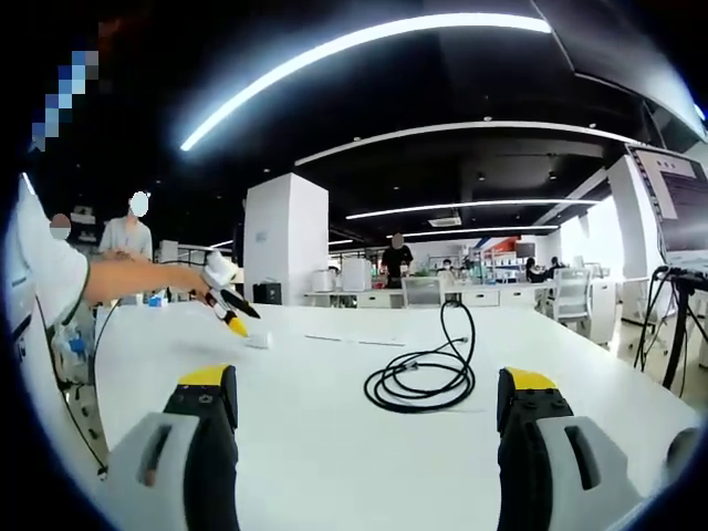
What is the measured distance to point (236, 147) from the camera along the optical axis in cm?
254.9

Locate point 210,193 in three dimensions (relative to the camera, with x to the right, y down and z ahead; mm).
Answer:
(-3012, -1489, 3558)

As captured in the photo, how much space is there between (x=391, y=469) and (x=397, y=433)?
58mm

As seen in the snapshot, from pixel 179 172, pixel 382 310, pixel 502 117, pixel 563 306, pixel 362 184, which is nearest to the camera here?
pixel 382 310

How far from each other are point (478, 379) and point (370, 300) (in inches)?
92.69

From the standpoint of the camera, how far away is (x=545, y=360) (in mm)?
301

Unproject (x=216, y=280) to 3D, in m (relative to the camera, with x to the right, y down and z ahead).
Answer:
(-0.345, 0.023, 0.451)

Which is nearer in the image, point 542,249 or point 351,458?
point 351,458

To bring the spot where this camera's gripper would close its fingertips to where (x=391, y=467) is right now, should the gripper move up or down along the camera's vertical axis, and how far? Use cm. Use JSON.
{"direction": "down", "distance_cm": 11.1}

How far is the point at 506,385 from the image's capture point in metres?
0.091

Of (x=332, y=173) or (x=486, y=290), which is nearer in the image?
(x=486, y=290)

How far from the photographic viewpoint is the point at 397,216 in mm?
5345

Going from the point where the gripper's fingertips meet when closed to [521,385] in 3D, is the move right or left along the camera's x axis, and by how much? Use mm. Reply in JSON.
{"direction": "right", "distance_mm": 61}

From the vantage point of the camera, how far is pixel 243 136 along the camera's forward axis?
2.369 metres

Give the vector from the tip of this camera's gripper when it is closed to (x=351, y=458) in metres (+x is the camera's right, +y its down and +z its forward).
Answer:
(-0.026, 0.113, 0.030)

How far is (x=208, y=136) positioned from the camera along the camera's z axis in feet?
7.054

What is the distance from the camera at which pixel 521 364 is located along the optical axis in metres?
0.313

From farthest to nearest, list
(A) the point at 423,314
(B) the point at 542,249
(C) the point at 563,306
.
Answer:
(B) the point at 542,249
(C) the point at 563,306
(A) the point at 423,314

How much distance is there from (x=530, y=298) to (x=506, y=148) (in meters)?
2.314

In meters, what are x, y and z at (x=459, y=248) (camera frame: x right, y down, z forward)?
(2.325, -0.559, 5.561)

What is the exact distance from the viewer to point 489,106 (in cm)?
199.1

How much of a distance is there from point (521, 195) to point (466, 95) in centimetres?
330.8

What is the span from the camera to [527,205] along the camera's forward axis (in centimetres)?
465.6

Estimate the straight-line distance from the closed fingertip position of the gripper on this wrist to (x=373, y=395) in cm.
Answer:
19.8

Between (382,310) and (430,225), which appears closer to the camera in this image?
(382,310)

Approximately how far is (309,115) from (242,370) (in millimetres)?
2801

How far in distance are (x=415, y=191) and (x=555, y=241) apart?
15.190ft
